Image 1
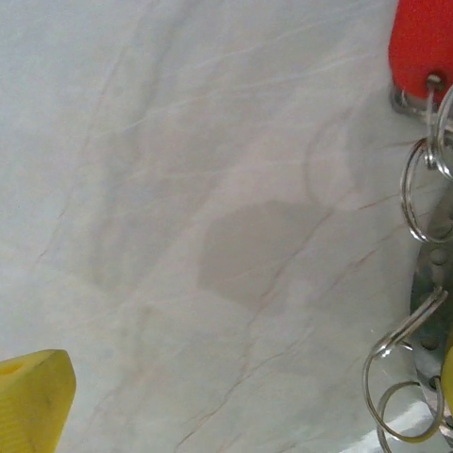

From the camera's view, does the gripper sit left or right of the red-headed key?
left
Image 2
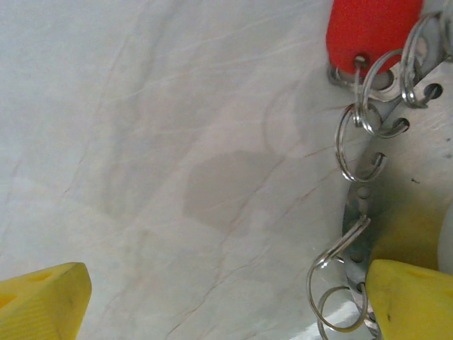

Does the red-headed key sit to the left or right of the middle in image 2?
right
